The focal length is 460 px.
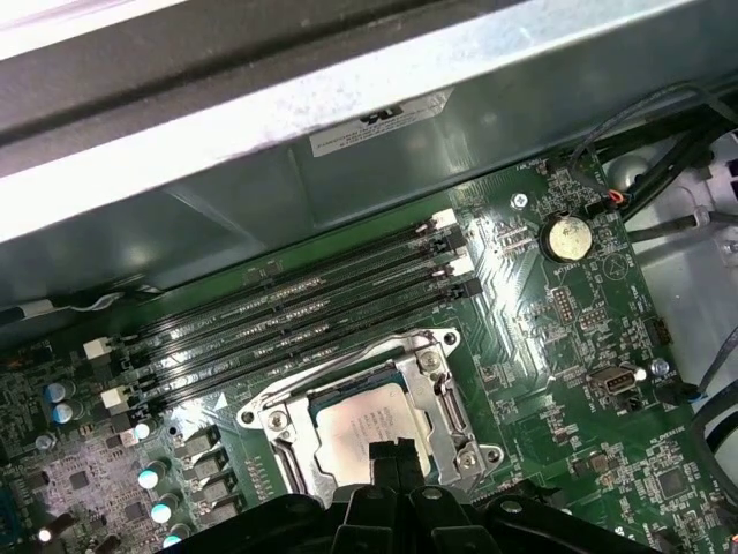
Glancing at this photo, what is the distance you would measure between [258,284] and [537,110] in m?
0.127

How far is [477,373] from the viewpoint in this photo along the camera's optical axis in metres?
0.204

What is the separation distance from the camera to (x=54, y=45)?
0.162 feet

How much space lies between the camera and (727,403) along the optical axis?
0.177m

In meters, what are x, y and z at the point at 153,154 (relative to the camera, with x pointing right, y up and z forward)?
(-0.024, 0.014, 0.051)

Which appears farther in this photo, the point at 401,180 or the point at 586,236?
the point at 586,236

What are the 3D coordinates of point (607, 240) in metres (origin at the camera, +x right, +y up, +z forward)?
(0.111, 0.019, 0.210)

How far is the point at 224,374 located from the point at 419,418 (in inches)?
3.36

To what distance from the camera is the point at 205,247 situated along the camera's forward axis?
5.92 inches

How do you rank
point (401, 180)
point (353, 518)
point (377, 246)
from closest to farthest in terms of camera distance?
point (353, 518)
point (401, 180)
point (377, 246)

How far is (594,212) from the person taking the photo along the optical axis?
206 millimetres

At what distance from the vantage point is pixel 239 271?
0.647 ft

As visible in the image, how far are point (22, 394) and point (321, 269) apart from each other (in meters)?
0.136

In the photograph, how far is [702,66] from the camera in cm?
15.6

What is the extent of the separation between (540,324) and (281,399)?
0.391 ft

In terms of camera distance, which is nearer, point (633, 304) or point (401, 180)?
point (401, 180)

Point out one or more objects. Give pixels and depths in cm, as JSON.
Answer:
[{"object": "green board", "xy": [542, 347], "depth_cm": 20.6}]

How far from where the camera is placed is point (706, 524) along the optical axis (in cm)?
20.9
